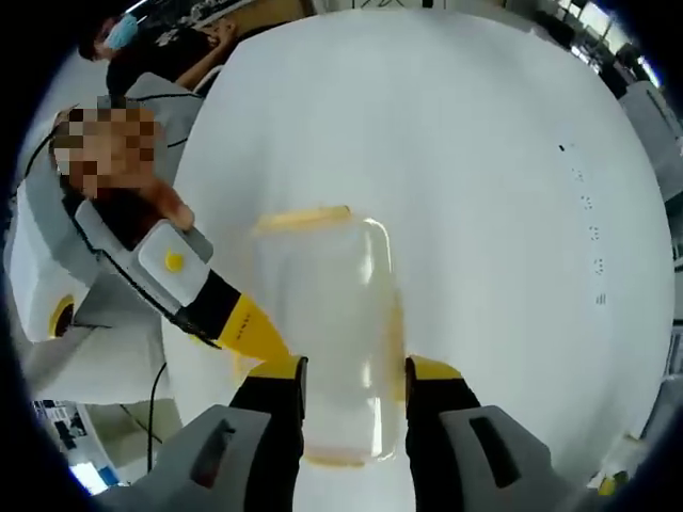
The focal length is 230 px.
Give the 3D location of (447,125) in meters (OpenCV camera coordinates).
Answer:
(0.112, -0.154, 0.208)

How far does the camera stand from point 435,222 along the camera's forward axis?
19.7 cm

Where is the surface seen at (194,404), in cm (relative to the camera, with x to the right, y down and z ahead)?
(-21.5, 20.1, 20.8)

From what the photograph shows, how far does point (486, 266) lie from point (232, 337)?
20.6cm

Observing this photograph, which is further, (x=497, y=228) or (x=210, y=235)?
(x=210, y=235)

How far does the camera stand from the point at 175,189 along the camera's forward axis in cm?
26.6

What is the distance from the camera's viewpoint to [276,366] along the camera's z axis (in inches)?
3.63

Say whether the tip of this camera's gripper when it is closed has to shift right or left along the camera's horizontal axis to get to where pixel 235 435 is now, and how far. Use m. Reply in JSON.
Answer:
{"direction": "left", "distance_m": 0.044}

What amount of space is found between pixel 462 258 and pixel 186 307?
0.21m

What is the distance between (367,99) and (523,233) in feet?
0.78

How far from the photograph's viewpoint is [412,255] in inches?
7.74

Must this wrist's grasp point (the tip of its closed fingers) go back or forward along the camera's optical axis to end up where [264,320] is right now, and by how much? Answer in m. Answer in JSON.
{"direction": "back", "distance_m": 0.023}

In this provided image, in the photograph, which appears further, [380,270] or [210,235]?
[210,235]

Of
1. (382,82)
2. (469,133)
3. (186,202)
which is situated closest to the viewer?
(469,133)

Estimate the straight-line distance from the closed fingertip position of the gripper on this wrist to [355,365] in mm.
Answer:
74

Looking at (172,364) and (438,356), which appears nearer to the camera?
(438,356)

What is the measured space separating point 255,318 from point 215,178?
0.796 ft

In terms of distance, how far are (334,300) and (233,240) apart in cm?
13.3

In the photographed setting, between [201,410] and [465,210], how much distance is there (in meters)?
0.40

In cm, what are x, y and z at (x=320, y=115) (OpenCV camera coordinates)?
(-3.6, -17.7, 23.5)

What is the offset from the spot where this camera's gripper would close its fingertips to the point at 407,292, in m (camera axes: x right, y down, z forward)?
(0.039, -0.026, 0.065)

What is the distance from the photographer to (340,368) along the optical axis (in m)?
0.19

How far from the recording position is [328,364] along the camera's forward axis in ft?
0.64

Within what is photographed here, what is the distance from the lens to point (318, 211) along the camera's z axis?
0.22 m

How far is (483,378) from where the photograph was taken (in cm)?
16.8

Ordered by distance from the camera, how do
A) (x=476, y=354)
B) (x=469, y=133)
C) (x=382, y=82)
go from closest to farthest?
(x=476, y=354) → (x=469, y=133) → (x=382, y=82)

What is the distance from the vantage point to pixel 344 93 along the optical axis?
0.24 metres
